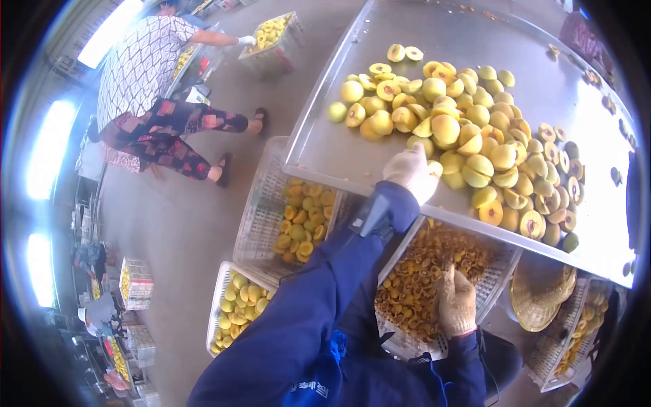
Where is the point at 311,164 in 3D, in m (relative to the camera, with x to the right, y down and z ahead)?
(-0.036, -0.097, 0.552)

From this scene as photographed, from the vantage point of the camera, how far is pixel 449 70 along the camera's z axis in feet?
1.42

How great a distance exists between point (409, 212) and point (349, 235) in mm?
109

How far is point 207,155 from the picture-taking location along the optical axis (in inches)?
55.93

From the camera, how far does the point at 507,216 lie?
0.33 meters

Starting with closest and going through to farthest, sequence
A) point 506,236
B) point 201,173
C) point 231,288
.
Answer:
point 506,236, point 231,288, point 201,173

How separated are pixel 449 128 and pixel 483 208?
7.39 inches

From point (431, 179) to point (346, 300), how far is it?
27.8 cm

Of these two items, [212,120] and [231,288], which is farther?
[212,120]

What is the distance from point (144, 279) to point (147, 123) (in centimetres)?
157.2

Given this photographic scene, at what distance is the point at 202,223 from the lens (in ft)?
3.80

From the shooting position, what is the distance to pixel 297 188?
3.073 feet

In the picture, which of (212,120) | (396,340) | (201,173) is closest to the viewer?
(396,340)

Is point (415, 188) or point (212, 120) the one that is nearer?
point (415, 188)

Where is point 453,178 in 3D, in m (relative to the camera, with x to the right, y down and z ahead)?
(0.283, -0.049, 0.394)

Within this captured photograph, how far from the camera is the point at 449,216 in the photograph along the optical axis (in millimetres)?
357

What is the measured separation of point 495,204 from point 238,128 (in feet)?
3.68

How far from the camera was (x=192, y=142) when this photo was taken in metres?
1.58

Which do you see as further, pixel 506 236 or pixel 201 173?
pixel 201 173

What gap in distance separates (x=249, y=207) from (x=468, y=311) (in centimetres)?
76.2

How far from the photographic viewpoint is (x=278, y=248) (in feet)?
2.99

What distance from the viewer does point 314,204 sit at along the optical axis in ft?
3.01

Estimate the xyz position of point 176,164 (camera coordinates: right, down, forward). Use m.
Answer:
(-0.775, -0.185, 0.883)
